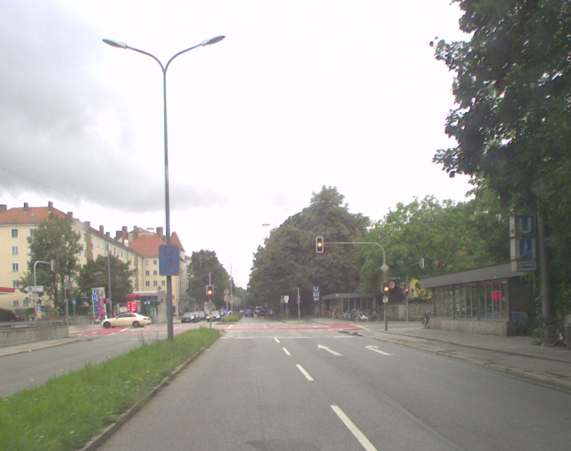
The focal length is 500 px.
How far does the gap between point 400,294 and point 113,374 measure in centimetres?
5089

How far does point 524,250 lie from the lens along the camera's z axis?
58.4ft

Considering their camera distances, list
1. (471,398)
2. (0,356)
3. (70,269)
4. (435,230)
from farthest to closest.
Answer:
(70,269), (435,230), (0,356), (471,398)

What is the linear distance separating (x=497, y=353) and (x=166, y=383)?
11.0 meters

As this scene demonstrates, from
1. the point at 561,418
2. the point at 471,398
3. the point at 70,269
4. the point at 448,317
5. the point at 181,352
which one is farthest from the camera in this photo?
the point at 70,269

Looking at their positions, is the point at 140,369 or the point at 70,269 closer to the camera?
the point at 140,369

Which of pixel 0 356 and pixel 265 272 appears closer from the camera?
pixel 0 356

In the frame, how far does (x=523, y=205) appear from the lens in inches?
571

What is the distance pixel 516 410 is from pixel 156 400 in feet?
18.6

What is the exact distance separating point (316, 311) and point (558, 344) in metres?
58.9

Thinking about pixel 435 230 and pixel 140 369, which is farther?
pixel 435 230

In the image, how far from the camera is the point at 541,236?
17.7m

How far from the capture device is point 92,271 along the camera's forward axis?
7294 cm

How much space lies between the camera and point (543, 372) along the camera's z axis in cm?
1158

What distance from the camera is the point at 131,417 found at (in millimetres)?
6451

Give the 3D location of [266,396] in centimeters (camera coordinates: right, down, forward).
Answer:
(-35, 294, 833)

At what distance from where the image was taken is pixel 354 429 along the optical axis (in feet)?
19.8

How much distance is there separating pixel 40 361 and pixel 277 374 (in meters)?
9.57

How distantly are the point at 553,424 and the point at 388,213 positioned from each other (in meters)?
47.7

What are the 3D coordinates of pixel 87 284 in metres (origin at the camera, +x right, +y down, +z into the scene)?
(-30.61, 8.97, 73.88)

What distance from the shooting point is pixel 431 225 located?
5073 centimetres

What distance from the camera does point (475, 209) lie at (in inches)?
1172

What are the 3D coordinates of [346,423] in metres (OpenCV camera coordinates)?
(0.79, 2.58, 6.35)
